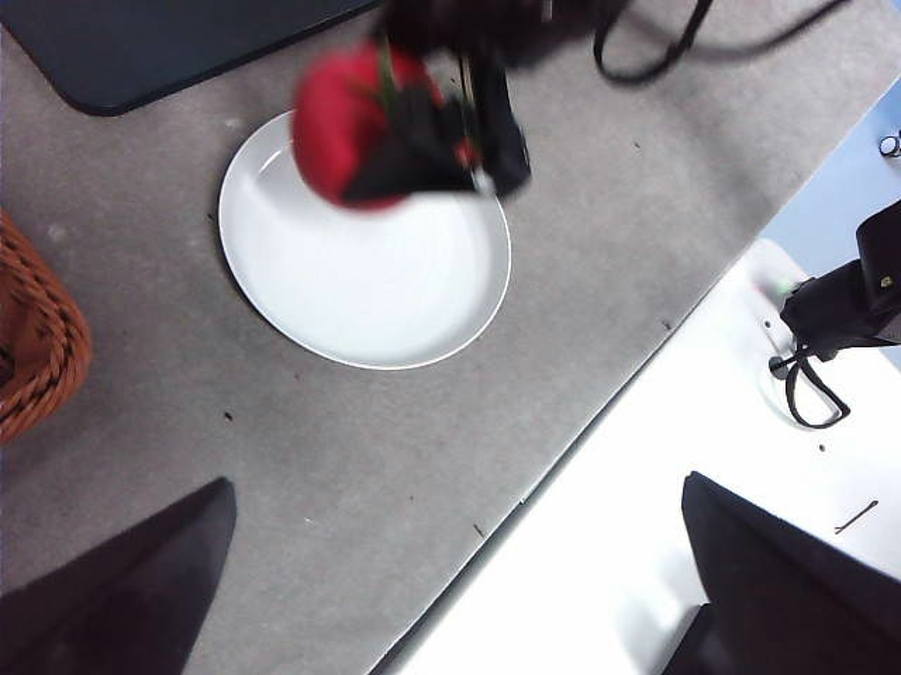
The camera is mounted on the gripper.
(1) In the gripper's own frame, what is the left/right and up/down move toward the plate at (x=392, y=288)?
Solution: left by 4.5 centimeters, down by 4.3 centimeters
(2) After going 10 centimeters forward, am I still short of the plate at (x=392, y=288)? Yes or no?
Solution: yes
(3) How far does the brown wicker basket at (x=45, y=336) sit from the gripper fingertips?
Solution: 24.1 centimeters
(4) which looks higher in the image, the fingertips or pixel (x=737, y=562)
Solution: the fingertips
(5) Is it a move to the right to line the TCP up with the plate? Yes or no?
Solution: no
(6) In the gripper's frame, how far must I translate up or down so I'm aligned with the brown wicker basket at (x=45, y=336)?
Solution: down by 2.6 centimeters
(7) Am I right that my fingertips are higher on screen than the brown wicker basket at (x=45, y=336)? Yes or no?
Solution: no
